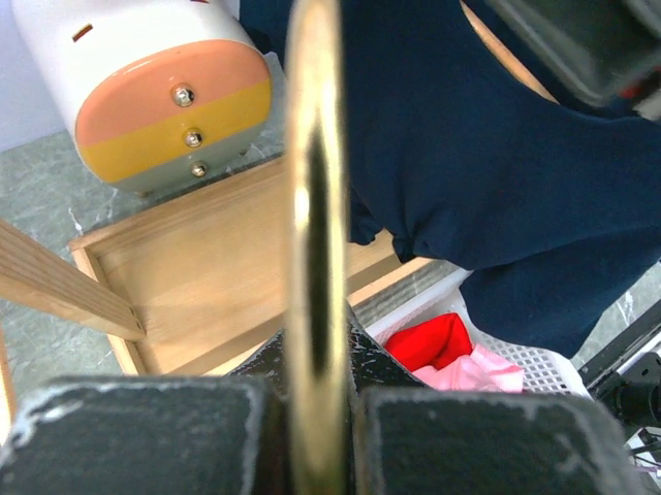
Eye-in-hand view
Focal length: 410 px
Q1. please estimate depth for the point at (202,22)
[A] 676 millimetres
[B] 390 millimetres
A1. [B] 390 millimetres

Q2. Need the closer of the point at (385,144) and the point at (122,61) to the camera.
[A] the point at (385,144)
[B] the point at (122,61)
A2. [B] the point at (122,61)

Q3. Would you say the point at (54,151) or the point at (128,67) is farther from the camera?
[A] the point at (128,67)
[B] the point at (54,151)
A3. [B] the point at (54,151)

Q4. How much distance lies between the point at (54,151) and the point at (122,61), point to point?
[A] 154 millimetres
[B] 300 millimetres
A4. [B] 300 millimetres

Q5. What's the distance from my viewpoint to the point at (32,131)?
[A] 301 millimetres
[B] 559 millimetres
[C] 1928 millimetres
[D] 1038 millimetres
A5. [B] 559 millimetres

